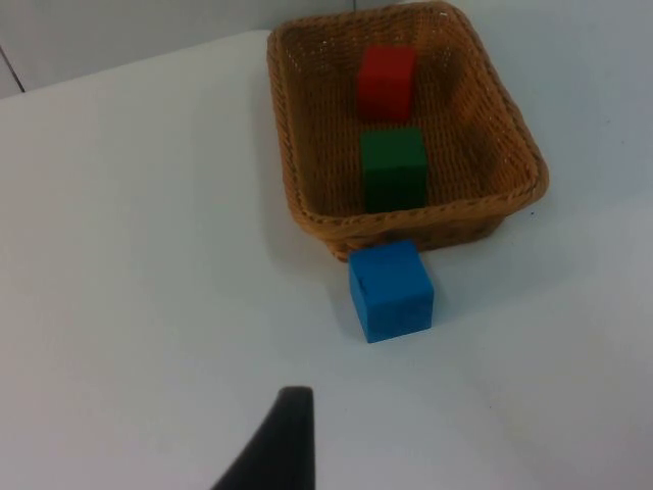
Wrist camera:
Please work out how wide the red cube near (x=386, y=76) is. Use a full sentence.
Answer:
Measured across, the red cube near (x=386, y=76) comes to 5.1 centimeters.
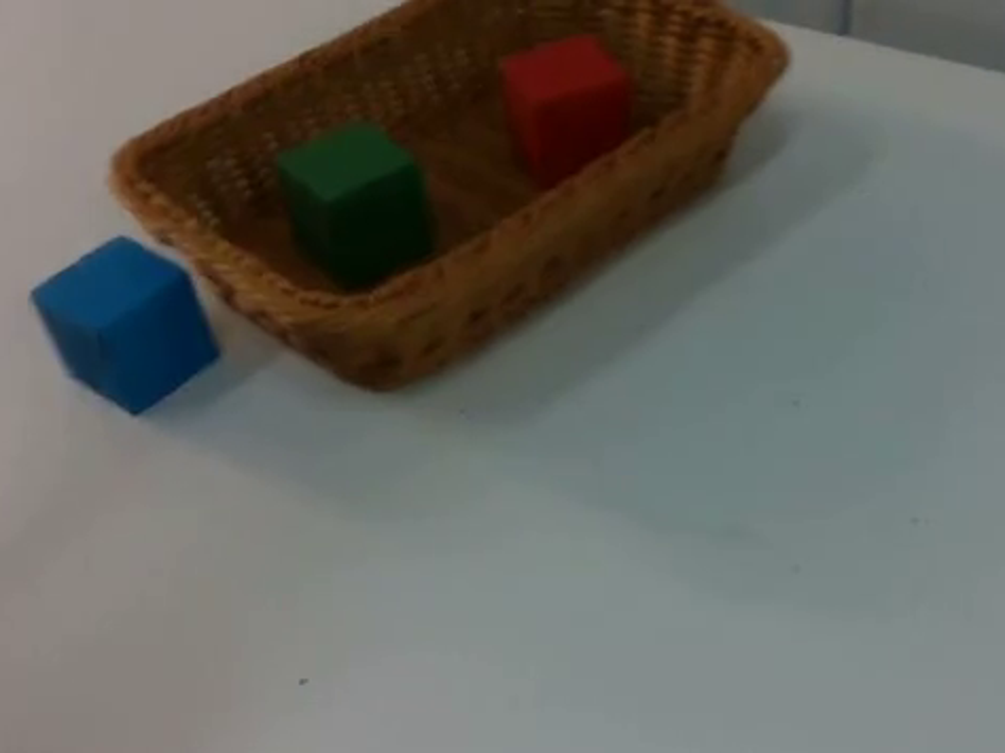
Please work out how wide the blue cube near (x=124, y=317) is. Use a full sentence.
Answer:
Measured across, the blue cube near (x=124, y=317) comes to 6.8 centimeters.
